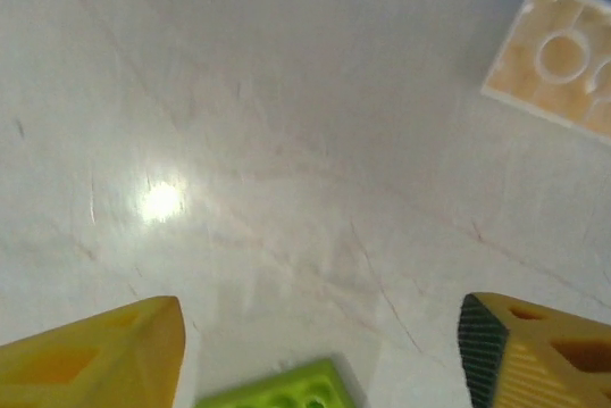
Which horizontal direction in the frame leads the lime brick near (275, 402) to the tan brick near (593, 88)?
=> Right
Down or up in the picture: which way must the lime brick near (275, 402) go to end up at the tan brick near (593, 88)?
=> Up
